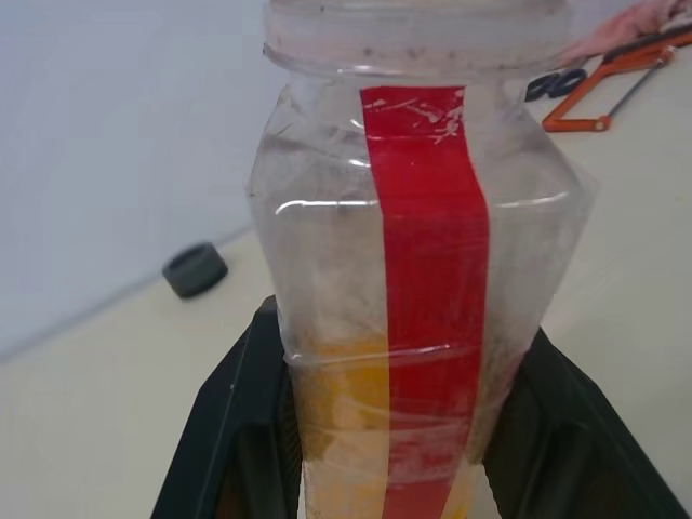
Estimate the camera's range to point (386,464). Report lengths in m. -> approximately 0.068 metres
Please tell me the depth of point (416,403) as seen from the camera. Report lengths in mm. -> approximately 63 millimetres
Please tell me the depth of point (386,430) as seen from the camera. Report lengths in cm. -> approximately 6.5 centimetres
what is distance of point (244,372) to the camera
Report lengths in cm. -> approximately 6.3 centimetres
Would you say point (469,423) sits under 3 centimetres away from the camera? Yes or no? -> no
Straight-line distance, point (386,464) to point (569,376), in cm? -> approximately 3.1 centimetres
